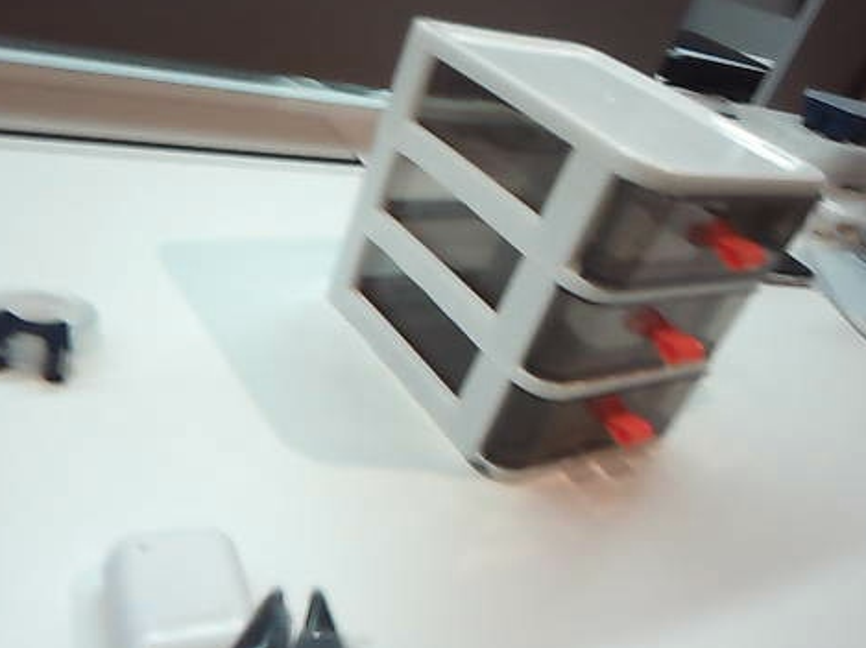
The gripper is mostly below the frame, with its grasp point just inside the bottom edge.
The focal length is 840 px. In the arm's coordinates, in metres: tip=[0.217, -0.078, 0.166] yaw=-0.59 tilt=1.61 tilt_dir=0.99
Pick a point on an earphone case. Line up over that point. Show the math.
Earphone case: pixel (170, 608)
Going straight down, the gripper lands: below the picture
Gap right in the picture ≈ -0.021 m
Gap up in the picture ≈ 0.109 m
Picture right, in the arm's axes = (cos(yaw), sin(yaw)) = (cos(-0.59), sin(-0.59)) = (0.831, -0.556)
Picture up, in the arm's axes = (-sin(yaw), cos(yaw)) = (0.556, 0.831)
Move = gap right · picture right + gap up · picture up = -0.021 · (0.831, -0.556) + 0.109 · (0.556, 0.831) = (0.043, 0.102) m
New position = tip + move = (0.217, -0.078) + (0.043, 0.102) = (0.260, 0.024) m
Distance to move = √(0.043² + 0.102²) = 0.111 m
Lined up already (within 0.02 m)? 0.111 ≥ 0.02, so no
